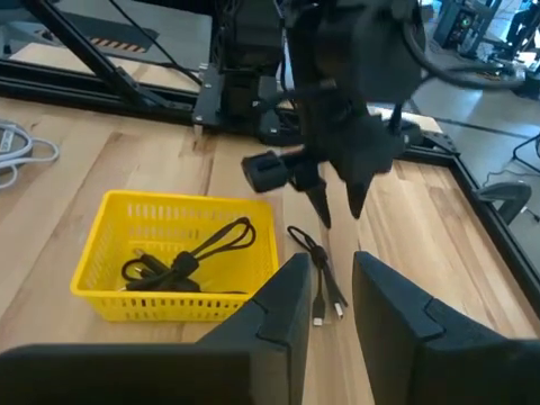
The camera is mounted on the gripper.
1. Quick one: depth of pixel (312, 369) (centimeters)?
Depth: 30.8 centimeters.
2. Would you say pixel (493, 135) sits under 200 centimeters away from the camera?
no
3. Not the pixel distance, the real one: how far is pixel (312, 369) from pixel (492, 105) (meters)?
It's about 3.807 meters.
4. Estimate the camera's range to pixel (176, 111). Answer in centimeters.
The depth is 53.9 centimeters.
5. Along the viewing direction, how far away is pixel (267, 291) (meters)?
Close to 0.077 meters.
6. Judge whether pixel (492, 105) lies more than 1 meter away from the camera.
yes
